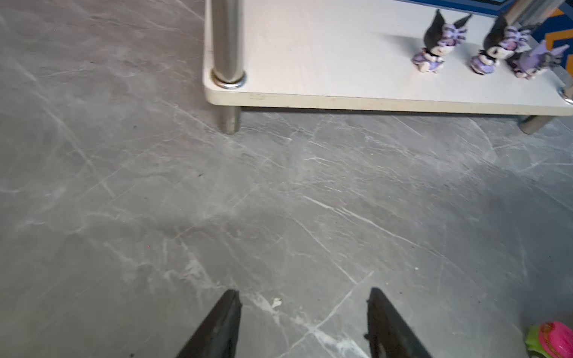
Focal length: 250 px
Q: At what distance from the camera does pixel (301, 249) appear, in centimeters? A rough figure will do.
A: 23
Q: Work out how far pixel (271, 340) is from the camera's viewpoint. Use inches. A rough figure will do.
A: 8
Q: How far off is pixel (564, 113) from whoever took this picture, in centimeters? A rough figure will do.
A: 32
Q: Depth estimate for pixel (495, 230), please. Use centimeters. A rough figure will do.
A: 28
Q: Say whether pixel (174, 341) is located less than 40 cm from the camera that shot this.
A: Yes
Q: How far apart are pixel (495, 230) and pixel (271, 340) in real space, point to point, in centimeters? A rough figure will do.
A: 27
